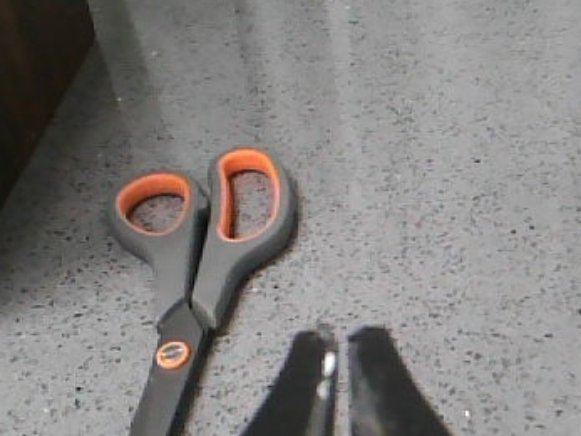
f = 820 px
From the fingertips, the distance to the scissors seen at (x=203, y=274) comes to 19.2 cm.
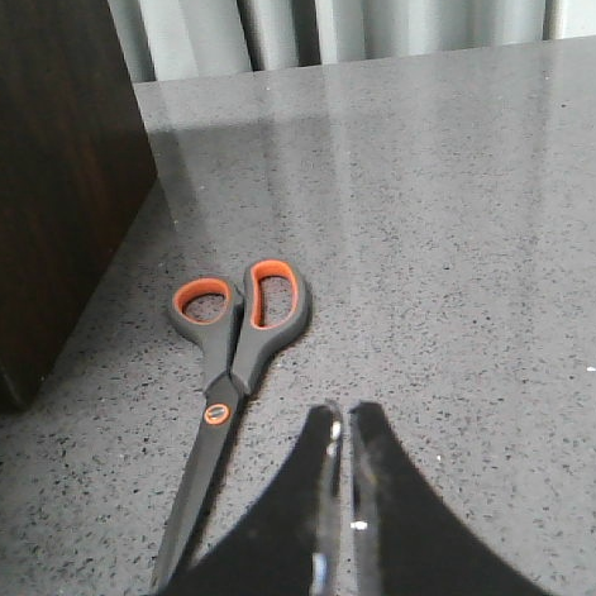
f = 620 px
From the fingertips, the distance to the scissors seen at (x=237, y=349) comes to 19.4 cm.
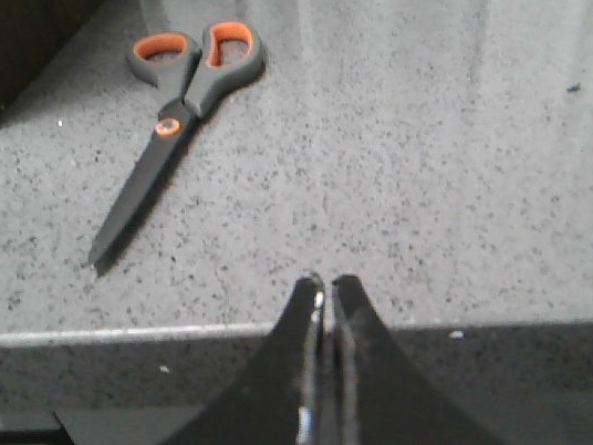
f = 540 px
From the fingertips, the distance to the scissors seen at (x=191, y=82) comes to 19.3 cm.
